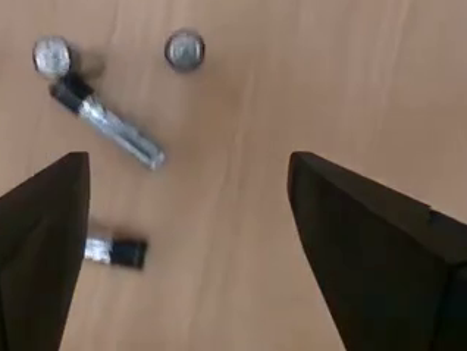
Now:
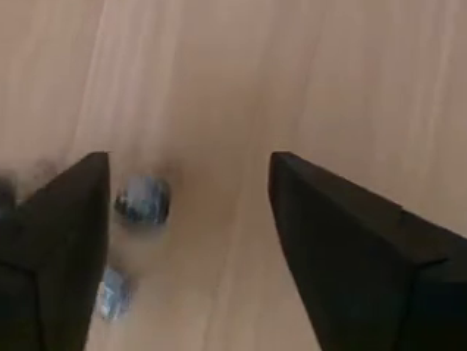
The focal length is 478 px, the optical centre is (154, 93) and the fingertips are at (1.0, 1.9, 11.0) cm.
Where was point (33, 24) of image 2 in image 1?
out of view
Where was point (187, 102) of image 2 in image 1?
[205, 7]
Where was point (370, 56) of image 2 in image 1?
out of view
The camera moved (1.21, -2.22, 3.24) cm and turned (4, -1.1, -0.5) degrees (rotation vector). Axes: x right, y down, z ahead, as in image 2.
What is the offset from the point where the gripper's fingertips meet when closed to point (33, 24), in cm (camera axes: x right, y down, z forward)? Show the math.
Match in image 1: out of view, so can't triangulate
Depth by eye: about 13.6 cm
Right of the camera = (x - centre x) * depth / focal length = (33 - 154) * 13.6 / 478 = -3.4 cm
Down from the camera = (y - centre y) * depth / focal length = (24 - 93) * 13.6 / 478 = -2.0 cm
From the fingertips = (right, down, depth) - fingertips = (-3.4, -2.0, 13.6) - (1.0, 1.9, 11.0) = (-4.4, -3.9, 2.6) cm
Is that point where the fingertips would close? no
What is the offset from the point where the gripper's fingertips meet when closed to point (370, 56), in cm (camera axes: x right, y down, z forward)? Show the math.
Match in image 1: out of view, so can't triangulate
Depth by eye: about 12.7 cm
Right of the camera = (x - centre x) * depth / focal length = (370 - 154) * 12.7 / 478 = 5.7 cm
Down from the camera = (y - centre y) * depth / focal length = (56 - 93) * 12.7 / 478 = -1.0 cm
From the fingertips = (right, down, depth) - fingertips = (5.7, -1.0, 12.7) - (1.0, 1.9, 11.0) = (4.7, -2.9, 1.7) cm
Is that point where the fingertips would close? no
